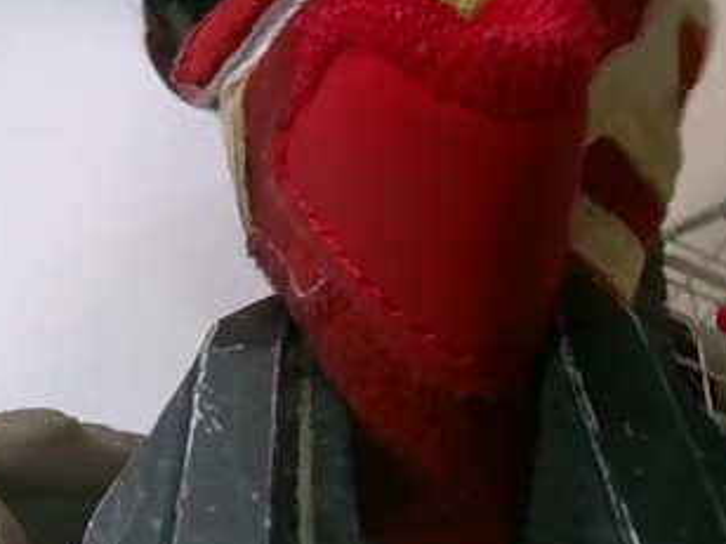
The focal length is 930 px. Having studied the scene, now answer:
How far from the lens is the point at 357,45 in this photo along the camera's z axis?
0.070m

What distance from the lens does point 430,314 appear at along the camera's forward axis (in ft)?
0.227

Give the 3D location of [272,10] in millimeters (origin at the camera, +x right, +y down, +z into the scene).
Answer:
(-9, -25, 90)

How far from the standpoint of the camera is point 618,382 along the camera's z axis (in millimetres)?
69

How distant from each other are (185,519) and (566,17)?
0.144 ft

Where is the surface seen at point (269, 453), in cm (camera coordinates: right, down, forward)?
(-0.6, 1.3, 6.5)

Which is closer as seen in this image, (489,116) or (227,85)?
(489,116)

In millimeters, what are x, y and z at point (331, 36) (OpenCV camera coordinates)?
(-2, -18, 71)

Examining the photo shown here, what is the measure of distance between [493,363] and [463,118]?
1.9 cm

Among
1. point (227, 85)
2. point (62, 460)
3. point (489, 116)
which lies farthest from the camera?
point (62, 460)

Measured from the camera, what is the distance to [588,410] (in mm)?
66

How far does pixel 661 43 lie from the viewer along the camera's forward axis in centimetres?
10.1

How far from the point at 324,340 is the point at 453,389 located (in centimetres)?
1.1

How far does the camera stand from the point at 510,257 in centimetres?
6.8

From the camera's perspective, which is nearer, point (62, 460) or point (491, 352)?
point (491, 352)

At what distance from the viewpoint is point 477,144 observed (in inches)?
2.54

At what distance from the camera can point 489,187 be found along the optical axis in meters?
0.066

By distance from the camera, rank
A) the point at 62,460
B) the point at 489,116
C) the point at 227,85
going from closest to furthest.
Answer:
the point at 489,116, the point at 227,85, the point at 62,460

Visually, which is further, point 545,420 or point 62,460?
point 62,460

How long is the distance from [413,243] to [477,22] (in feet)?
0.056

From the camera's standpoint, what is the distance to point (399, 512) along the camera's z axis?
80 mm
